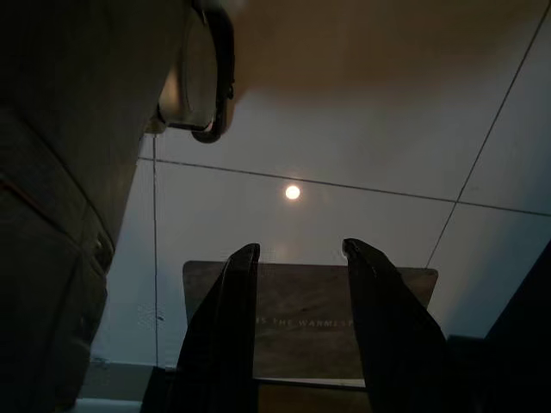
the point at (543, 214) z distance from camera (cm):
70
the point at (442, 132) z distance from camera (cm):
61
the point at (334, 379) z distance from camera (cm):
93
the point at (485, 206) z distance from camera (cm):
69
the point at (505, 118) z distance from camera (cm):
60
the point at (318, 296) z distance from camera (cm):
80
